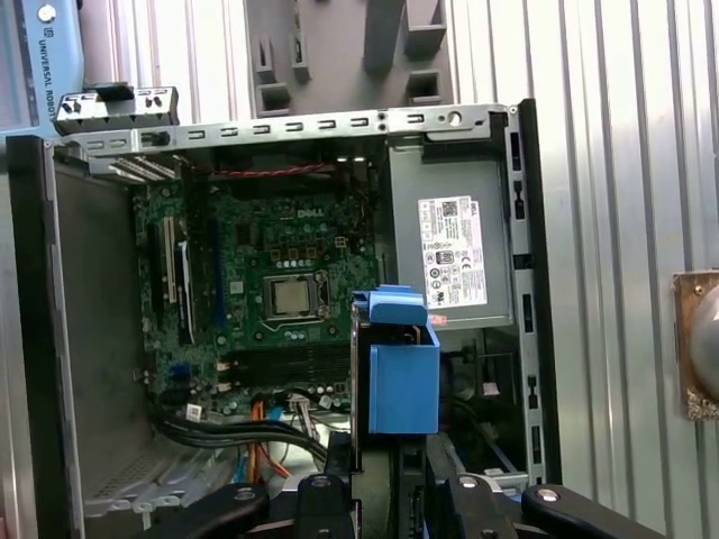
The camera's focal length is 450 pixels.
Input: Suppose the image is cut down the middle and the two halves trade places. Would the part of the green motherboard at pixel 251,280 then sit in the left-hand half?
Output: no
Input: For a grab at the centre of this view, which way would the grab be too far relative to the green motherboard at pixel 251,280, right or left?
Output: right
